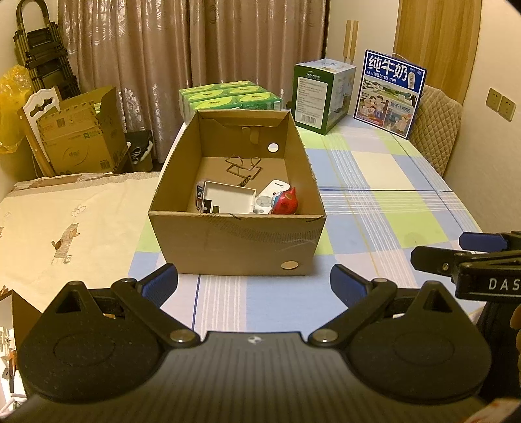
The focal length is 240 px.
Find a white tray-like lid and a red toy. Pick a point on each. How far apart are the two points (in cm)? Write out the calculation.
White tray-like lid: pixel (228, 197), depth ≈ 39.2 cm
Red toy: pixel (287, 203), depth ≈ 39.6 cm
Gap in the image plane ≈ 9.6 cm
Depth gap = 39.6 − 39.2 = 0.4 cm
Straight-line distance = √(gap in the image plane² + depth gap²) = √(9.6² + 0.4²) = 9.6 cm
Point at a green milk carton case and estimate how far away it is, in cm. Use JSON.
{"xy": [321, 94], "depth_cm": 63.6}
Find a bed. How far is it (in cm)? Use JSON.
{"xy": [65, 221], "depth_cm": 77.8}
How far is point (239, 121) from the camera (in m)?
0.528
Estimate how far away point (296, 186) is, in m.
0.446
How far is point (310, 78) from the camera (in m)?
0.623
